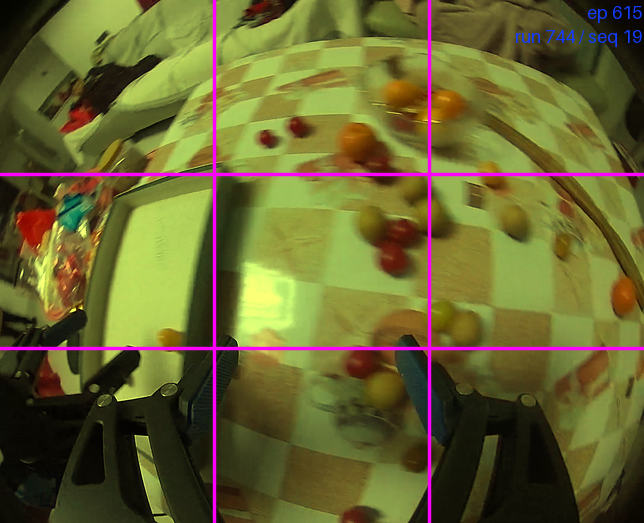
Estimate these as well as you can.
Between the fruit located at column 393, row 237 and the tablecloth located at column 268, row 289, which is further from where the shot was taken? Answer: the tablecloth
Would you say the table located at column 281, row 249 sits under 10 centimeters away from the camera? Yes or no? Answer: no
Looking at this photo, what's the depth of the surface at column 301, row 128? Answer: ~22.5 centimeters
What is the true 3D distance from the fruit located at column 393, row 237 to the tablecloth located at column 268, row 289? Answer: ~10.4 centimeters
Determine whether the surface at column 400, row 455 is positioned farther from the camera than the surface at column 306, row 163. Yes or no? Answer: no
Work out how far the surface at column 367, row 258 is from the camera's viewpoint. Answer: ~18.3 centimeters
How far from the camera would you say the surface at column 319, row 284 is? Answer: ~18.6 centimeters
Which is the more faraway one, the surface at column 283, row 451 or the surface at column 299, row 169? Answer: the surface at column 299, row 169
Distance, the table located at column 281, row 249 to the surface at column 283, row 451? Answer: ~16.6 centimeters
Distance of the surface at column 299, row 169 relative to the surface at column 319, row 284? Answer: ~11.6 centimeters
